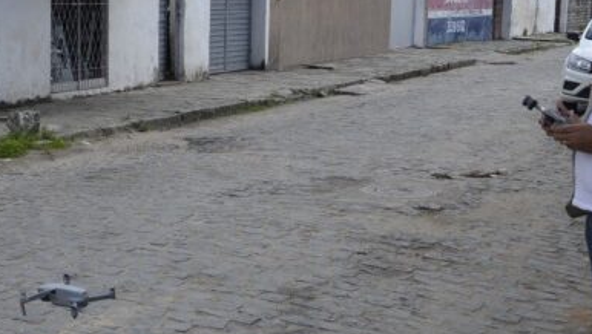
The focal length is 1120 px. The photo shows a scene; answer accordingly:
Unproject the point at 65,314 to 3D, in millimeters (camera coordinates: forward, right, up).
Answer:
(6109, -1260, -808)

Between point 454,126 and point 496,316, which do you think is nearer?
point 496,316

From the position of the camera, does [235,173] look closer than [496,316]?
No

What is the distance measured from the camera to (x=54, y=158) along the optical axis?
11827 mm

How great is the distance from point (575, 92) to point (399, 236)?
7263 mm

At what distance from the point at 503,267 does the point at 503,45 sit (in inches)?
1166

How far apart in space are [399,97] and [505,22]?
22652 millimetres

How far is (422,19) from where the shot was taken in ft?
107

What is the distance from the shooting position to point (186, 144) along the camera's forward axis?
1313cm

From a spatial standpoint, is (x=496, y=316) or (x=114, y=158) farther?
(x=114, y=158)

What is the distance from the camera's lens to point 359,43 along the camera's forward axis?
1089 inches

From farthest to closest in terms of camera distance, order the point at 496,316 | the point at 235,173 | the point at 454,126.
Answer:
the point at 454,126 > the point at 235,173 > the point at 496,316

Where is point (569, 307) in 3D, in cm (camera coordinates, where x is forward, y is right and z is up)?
(666, 161, -83)

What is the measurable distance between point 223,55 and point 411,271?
1504cm

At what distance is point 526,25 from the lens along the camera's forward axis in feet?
142

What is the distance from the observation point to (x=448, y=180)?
1073 cm

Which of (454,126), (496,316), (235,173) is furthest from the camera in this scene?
(454,126)

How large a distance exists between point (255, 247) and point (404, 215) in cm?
173

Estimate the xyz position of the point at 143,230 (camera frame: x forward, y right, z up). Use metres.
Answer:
(8.24, -1.12, -0.47)

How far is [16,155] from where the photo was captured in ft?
38.5

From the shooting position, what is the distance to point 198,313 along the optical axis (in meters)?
6.20

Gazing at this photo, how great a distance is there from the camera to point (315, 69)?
23.5 metres

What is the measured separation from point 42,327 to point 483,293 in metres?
2.68
